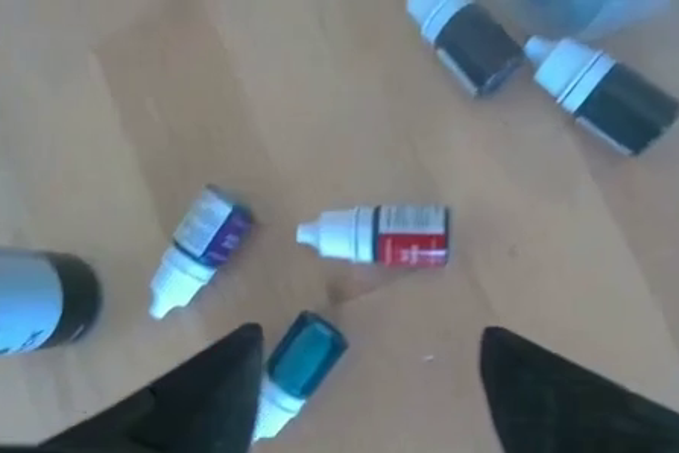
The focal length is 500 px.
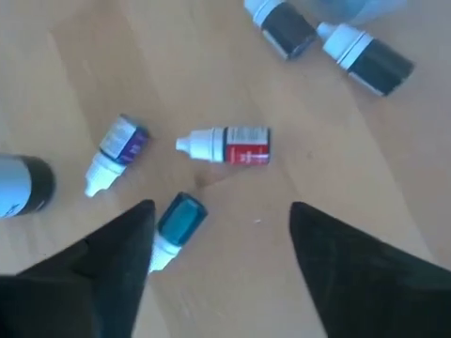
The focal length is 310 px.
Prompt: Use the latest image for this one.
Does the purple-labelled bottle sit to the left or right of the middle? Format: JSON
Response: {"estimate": "left"}

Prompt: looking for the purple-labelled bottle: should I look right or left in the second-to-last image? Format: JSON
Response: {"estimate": "left"}

